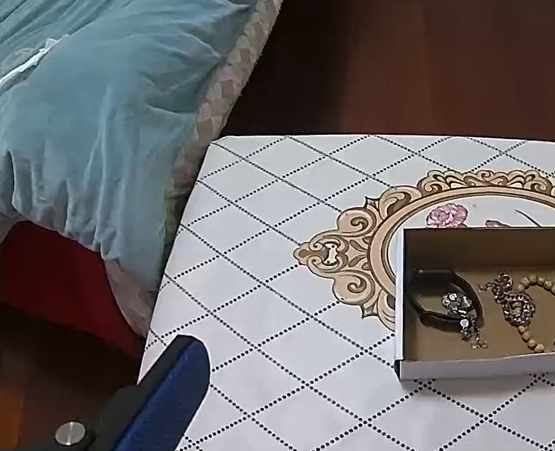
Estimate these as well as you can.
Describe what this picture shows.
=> A shallow box of bracelets and jewelry sits on a white surface with a dotted diamond pattern and an ornate printed frame, next to some light blue fabric, with part of a blue and black gripper at the lower left.
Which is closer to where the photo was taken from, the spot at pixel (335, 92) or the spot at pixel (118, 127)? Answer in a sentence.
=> Pretty sure it's the spot at pixel (118, 127).
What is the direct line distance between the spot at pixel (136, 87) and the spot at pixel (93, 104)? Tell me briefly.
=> ~5.4 centimetres
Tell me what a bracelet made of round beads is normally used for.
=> It is worn around the wrist as jewelry.
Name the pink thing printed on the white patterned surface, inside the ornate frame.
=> A pink flower
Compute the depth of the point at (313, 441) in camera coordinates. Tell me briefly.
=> About 36.3 centimetres from the camera.
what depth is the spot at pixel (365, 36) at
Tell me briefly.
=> Maybe 137.9 centimetres.
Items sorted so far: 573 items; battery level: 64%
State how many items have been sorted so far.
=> 573 items
